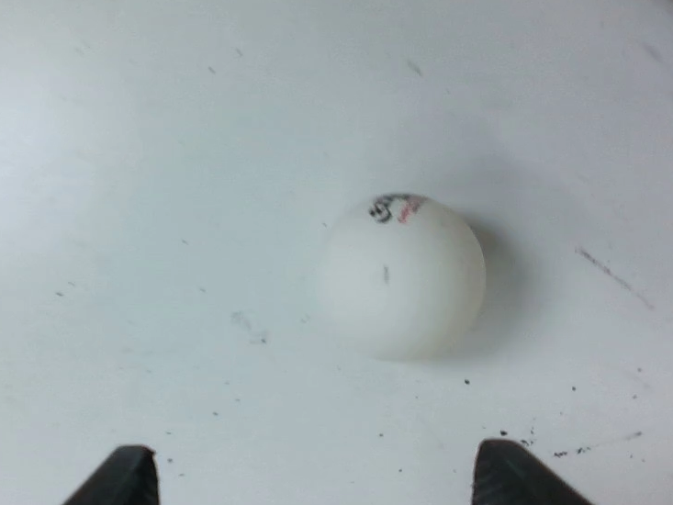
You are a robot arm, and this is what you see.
distance from camera to point (95, 454), in centimeters?
=> roughly 21.0 centimetres
What's the range from the camera to point (227, 37), in centimeters?
=> roughly 21.3 centimetres
What's the distance from my viewpoint to point (203, 295), in centimeters?
=> roughly 21.0 centimetres
which one closer to camera, point (366, 317) or point (364, 67)?
=> point (366, 317)
How far is it from point (262, 470) over to point (203, 295), in centimeters?
=> roughly 4.7 centimetres
Point (262, 470) is how far from the camera, in centimeters?
=> roughly 20.8 centimetres
